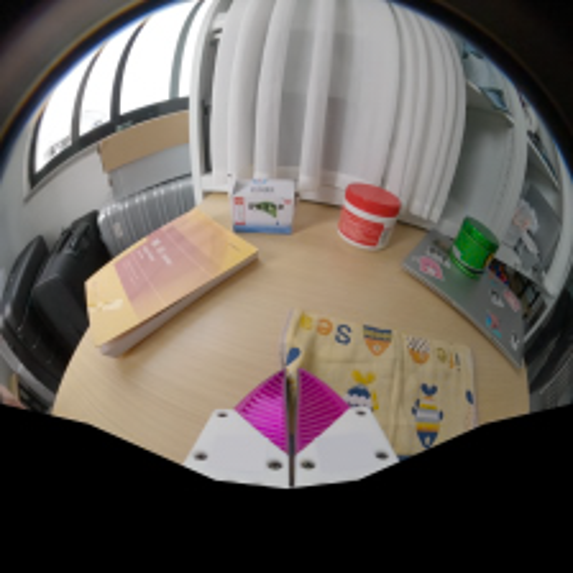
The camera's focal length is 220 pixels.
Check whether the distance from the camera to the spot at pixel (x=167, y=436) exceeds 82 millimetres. Yes.
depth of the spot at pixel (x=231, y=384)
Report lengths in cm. 19.4 centimetres.
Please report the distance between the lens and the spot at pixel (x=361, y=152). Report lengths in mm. 349 millimetres.
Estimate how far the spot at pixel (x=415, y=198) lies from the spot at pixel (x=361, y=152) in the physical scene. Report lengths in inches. 5.4 inches.
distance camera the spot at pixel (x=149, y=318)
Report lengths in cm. 21.1 centimetres.
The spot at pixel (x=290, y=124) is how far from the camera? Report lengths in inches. 13.0 inches.
